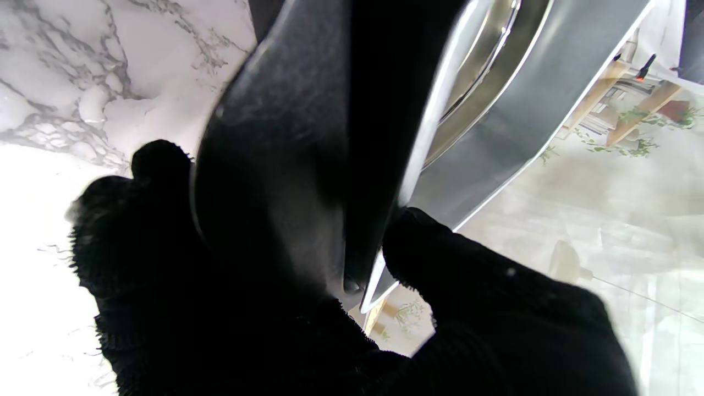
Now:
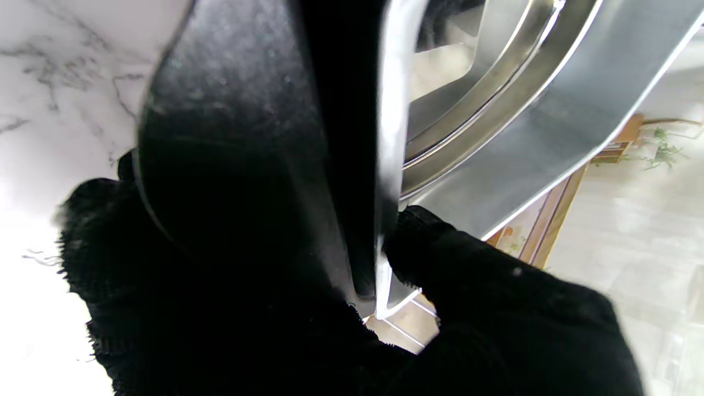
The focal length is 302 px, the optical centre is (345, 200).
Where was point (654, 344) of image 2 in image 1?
hidden
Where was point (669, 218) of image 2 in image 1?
[541, 203]
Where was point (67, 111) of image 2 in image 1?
out of view
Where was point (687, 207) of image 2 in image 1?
[554, 194]
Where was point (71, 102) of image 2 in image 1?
out of view
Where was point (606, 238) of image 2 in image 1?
[494, 219]
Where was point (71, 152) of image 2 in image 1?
out of view
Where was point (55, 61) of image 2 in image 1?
out of view
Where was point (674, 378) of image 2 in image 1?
hidden
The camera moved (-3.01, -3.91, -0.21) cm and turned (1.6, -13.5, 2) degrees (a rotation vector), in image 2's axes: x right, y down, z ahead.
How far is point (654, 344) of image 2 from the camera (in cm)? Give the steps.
Match in image 1: hidden, so can't triangulate
Depth ≈ 60.3 cm
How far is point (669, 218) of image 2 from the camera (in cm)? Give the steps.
Match in image 1: (541, 203)
Lens distortion: too large to triangulate
Depth ≈ 74.0 cm
